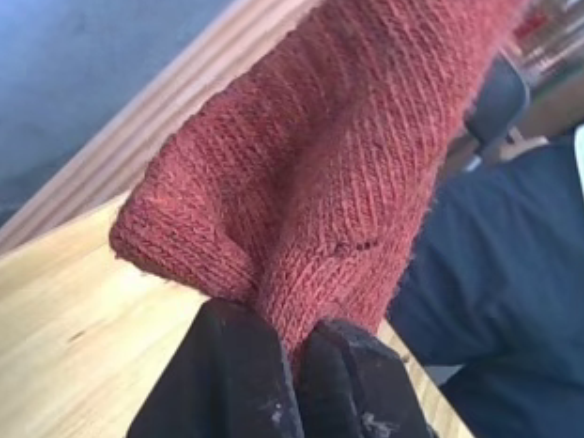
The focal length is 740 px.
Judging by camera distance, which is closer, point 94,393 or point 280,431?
point 280,431

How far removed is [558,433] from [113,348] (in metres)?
0.520

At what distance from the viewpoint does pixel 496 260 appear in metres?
0.715

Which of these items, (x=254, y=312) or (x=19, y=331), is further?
(x=19, y=331)

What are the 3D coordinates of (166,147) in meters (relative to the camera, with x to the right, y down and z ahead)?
(-0.016, -0.009, 0.095)

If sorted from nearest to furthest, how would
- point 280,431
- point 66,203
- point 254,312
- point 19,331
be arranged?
point 280,431 → point 254,312 → point 19,331 → point 66,203

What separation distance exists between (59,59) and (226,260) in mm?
768

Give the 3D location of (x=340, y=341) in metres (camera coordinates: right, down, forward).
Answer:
(0.005, 0.014, 0.082)

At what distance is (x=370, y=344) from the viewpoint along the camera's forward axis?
0.274 feet

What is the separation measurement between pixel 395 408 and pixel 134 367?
27.7cm

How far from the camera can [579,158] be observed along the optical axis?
28.70 inches

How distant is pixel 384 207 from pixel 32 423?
234 mm

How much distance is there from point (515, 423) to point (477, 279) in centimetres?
14.8

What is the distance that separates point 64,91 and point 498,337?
0.544m

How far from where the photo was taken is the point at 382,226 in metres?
0.091

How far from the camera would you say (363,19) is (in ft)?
0.292

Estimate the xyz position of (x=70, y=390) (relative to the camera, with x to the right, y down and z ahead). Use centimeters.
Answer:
(-9.5, 7.3, 30.0)

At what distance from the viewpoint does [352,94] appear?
9.1 cm

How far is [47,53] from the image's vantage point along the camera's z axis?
0.778 metres

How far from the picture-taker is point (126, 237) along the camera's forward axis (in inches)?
3.60

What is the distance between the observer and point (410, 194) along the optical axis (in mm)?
92

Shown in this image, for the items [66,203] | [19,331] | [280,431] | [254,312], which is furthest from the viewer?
[66,203]

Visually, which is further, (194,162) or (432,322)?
(432,322)
